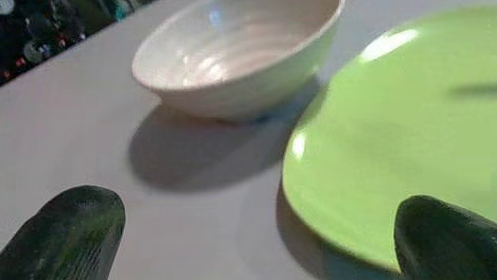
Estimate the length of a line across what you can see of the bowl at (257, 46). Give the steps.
True size ≈ 12.4 cm
Edges: (148, 89), (341, 15)
Size in the image = √((341 - 148)² + (89 - 15)²) = 207 px
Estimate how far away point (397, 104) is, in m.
0.26
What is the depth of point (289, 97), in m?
0.27
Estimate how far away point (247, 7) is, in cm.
34.1
